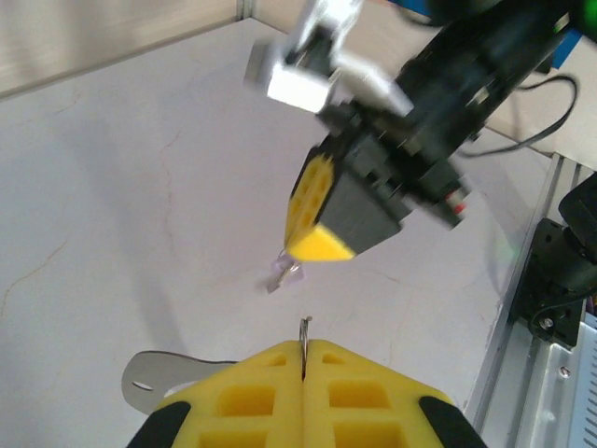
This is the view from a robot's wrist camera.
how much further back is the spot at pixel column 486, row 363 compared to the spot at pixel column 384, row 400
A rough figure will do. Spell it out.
three hundred six millimetres
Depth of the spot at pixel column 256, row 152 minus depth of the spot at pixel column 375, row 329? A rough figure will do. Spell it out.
one hundred fifty-six millimetres
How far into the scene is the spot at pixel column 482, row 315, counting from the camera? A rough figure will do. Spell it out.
four hundred eight millimetres
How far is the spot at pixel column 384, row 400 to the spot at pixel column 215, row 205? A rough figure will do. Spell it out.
four hundred twelve millimetres
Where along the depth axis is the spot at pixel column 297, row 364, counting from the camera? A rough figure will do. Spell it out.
seventy-seven millimetres
